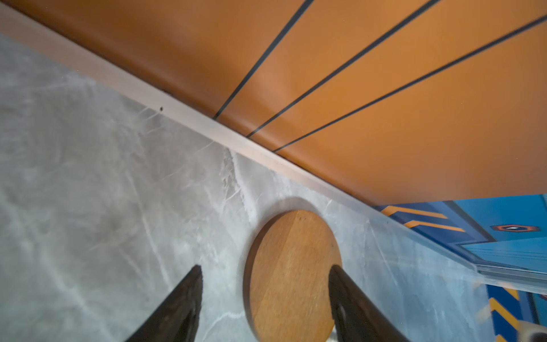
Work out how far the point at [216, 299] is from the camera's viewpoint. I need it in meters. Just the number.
0.135
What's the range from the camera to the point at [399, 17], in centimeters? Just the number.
8.5
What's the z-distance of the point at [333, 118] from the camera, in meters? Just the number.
0.151
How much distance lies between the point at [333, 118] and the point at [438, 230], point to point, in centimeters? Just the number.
37.2
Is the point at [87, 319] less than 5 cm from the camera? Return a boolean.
false
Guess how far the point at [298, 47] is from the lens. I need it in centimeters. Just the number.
10.6
